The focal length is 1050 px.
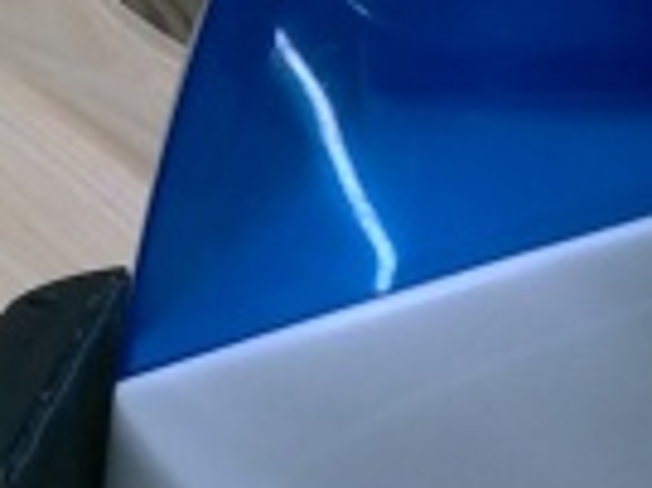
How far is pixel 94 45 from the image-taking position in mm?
264

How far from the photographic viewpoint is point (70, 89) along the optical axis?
0.256 m

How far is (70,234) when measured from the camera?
23.2cm

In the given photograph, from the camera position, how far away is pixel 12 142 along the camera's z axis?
0.817ft

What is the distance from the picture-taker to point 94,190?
0.780 feet
